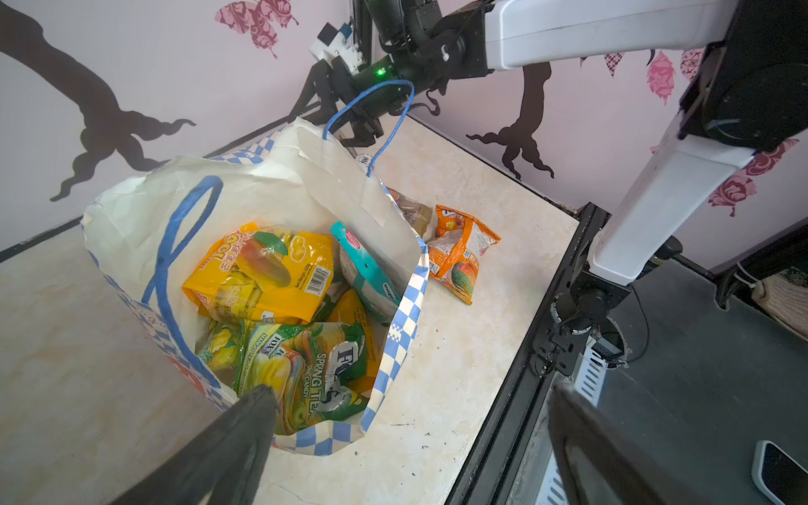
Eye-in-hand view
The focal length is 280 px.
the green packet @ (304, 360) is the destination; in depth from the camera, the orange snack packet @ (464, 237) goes closer
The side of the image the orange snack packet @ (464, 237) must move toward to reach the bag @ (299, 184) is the left.
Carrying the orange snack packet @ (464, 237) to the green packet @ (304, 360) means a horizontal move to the left in the frame.
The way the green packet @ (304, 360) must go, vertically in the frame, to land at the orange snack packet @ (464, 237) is up.
